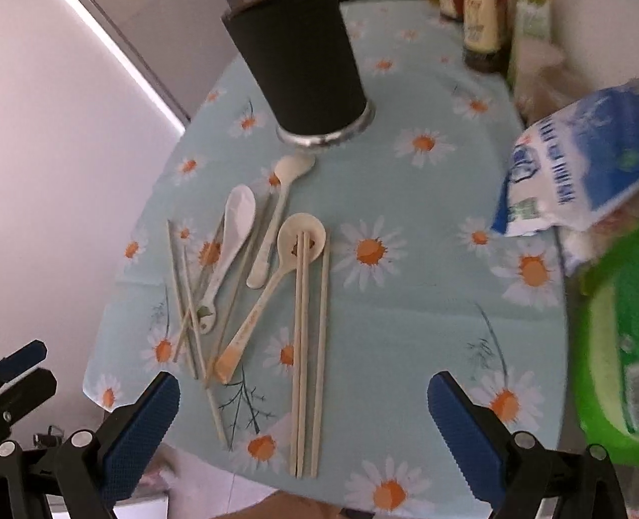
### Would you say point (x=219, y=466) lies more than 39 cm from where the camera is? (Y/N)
N

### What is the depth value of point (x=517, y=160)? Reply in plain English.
Close to 21.9 cm.

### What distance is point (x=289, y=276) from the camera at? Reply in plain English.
Maybe 25.8 cm.

